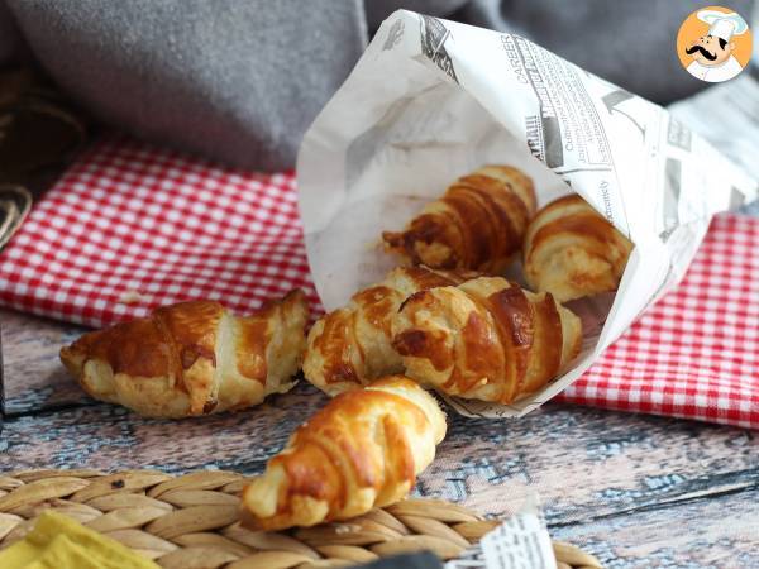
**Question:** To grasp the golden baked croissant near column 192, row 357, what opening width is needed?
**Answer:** About 3.7 cm.

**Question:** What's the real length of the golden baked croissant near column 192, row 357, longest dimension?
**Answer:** About 8.0 cm.

